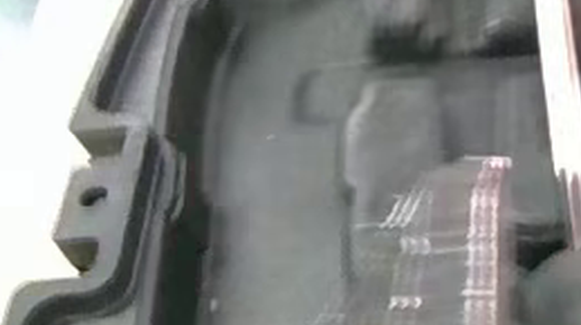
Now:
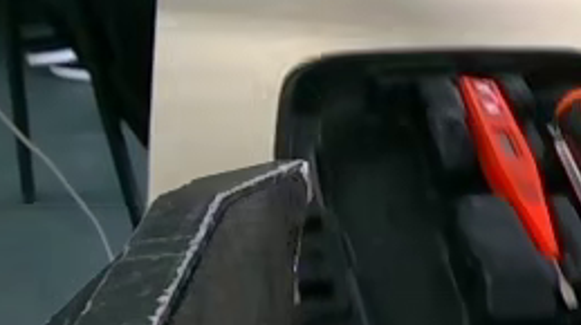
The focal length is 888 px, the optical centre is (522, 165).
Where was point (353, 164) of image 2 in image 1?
[273, 17]
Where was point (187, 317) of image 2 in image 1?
on the gripper
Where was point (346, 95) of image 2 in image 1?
out of view
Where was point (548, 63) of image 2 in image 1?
out of view
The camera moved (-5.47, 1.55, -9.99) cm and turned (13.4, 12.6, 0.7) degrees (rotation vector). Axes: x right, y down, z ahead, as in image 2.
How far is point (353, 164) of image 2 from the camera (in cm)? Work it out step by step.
In image 1: (273, 17)
Lens distortion: small
With the camera's turn undone = (273, 17) rotated by (-13.4, -12.6, -0.7) degrees = (48, 228)
Shift in x = 48 − 353 = -305 px
Pixels from centre = 48 − 522 = -474 px
Depth = (focal length × move right − pixels from centre × move ahead) ÷ shift = (888 × (-5.47) − (-474) × (-9.99)) ÷ (-305) = (-4857.36 − 4735.26) ÷ (-305) = -9592.62 ÷ (-305) = 31.5 cm
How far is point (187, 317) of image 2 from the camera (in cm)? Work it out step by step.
In image 1: it moves with the camera, so can't triangulate
Estimated depth ≈ 6.5 cm
